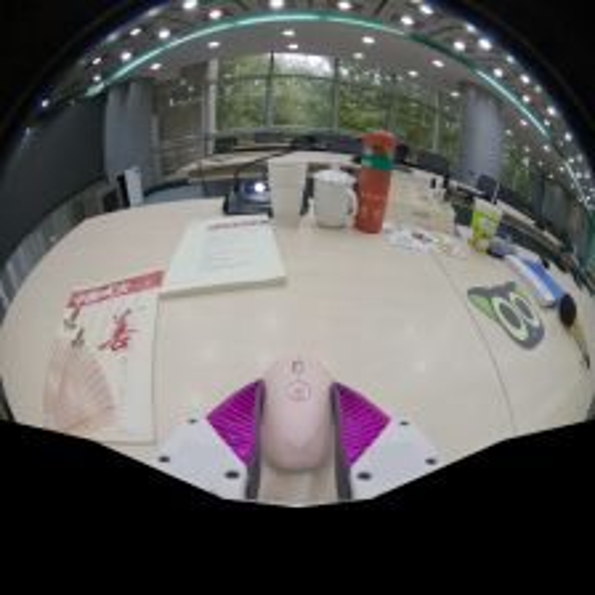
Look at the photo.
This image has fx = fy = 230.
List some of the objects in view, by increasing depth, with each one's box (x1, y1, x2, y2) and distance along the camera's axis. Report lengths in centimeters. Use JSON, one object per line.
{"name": "white paper booklet", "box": [162, 215, 287, 298], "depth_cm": 36.2}
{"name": "green paper cup", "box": [468, 199, 502, 252], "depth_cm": 37.8}
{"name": "red thermos bottle", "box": [353, 130, 396, 234], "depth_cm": 38.7}
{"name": "white plastic cup", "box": [268, 157, 308, 226], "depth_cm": 39.9}
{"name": "white ceramic mug", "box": [313, 165, 359, 228], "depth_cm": 42.1}
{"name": "sticker sheet", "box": [382, 220, 468, 258], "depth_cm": 47.7}
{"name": "beige box", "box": [385, 173, 454, 231], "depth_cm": 52.3}

